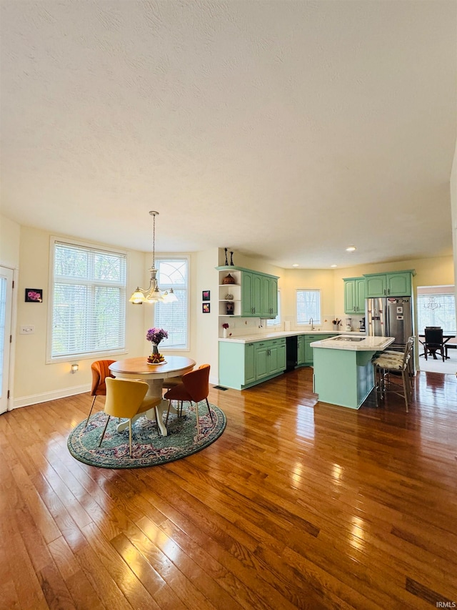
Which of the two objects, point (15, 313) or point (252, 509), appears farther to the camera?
point (15, 313)

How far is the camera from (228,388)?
480cm

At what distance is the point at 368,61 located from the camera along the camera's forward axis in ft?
4.38

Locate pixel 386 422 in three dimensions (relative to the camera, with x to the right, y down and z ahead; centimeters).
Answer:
(213, 159, 324)

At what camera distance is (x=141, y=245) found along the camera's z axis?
4953 millimetres

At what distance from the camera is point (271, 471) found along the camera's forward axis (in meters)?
2.24

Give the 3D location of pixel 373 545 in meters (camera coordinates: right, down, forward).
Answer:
(0.91, 1.52, 1.51)

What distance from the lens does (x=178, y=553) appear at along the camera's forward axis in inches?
57.8

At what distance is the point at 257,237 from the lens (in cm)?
444

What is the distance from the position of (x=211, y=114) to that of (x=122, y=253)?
13.2ft

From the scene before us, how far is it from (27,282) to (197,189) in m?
3.31

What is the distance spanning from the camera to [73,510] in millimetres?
1808

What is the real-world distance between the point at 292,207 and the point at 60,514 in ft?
12.4

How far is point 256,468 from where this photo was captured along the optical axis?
7.47 ft

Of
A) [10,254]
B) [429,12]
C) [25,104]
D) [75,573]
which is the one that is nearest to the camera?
[429,12]

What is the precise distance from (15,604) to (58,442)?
1778 millimetres

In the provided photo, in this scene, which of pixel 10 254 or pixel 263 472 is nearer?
pixel 263 472

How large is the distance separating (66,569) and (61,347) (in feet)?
11.8

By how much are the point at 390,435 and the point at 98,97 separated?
14.0 feet

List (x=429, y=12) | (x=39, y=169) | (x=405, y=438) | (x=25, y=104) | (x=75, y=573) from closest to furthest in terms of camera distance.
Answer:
1. (x=429, y=12)
2. (x=75, y=573)
3. (x=25, y=104)
4. (x=39, y=169)
5. (x=405, y=438)

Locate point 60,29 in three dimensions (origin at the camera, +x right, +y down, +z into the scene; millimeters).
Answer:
(-836, -1367, 1194)

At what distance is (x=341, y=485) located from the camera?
2.05 meters

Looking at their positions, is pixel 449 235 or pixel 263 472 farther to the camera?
pixel 449 235
